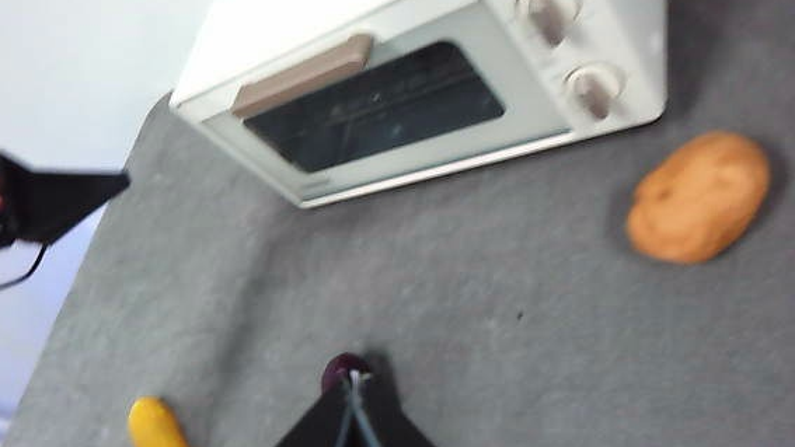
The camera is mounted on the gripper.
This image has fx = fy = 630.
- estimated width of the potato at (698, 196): 7 cm.
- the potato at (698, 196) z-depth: 38 cm.
